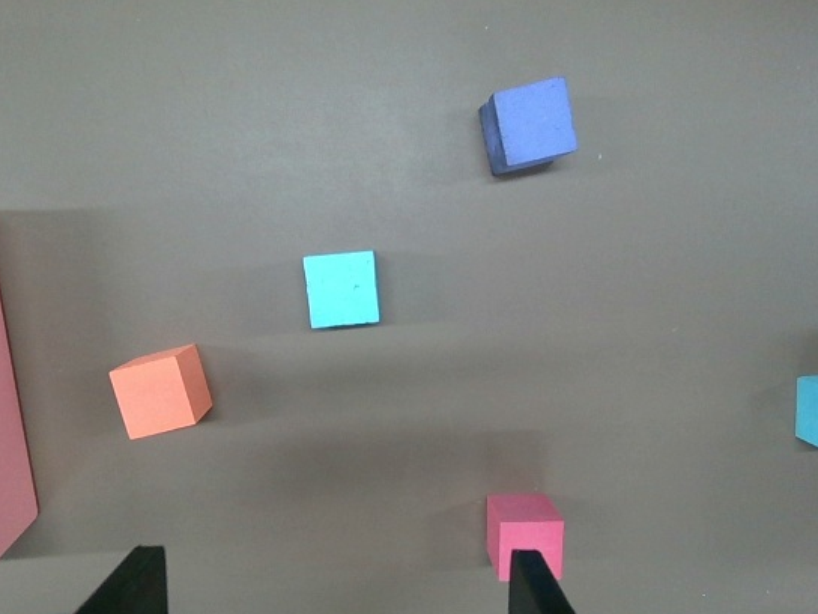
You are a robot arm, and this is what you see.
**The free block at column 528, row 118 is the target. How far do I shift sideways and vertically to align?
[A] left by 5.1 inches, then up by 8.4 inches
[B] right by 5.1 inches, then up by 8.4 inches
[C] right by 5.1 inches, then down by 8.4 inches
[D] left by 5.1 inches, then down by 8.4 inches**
B

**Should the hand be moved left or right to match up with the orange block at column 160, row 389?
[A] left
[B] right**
A

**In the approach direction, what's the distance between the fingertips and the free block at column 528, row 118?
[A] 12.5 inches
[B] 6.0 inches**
A

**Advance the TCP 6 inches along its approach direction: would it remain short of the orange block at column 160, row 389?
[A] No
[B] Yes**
B

